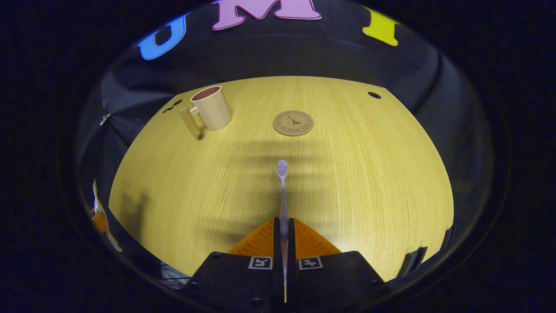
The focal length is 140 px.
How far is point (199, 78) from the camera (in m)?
0.470
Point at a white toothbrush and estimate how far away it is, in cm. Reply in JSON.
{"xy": [282, 165], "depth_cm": 18.4}
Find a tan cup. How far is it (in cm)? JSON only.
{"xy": [207, 100], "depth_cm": 23.9}
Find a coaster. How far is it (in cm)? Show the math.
Position in the image: (292, 124)
Endpoints: (273, 123), (313, 123)
Size in the image = 313 - 273 = 40 px
Real size: about 8.9 cm
Distance from the camera = focal length * real size / size in the image = 140 * 8.9 / 40 = 31.1 cm
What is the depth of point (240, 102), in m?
0.376
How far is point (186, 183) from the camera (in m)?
0.230
